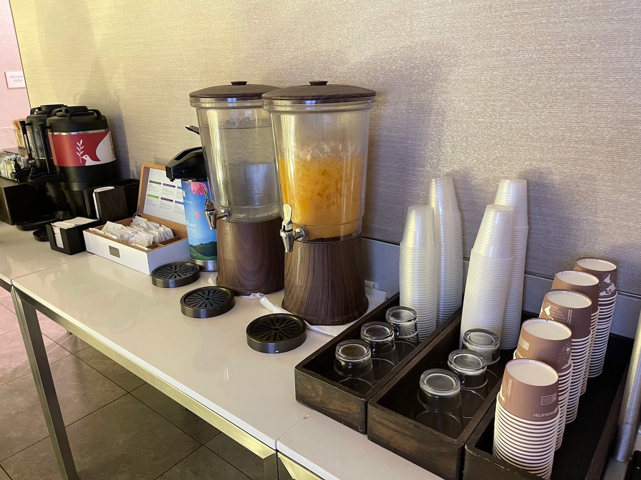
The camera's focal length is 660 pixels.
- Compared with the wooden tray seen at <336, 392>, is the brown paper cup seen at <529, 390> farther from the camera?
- no
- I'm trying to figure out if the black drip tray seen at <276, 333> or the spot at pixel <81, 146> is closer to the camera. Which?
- In the depth comparison of the black drip tray seen at <276, 333> and the spot at pixel <81, 146>, the closer one is the black drip tray seen at <276, 333>.
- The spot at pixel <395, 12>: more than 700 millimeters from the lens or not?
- yes
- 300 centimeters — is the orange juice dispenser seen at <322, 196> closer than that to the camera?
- yes
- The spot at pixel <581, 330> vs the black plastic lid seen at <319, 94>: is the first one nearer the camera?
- yes
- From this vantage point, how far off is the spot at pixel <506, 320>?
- In this image, the depth of the spot at pixel <506, 320> is roughly 139.2 centimeters.
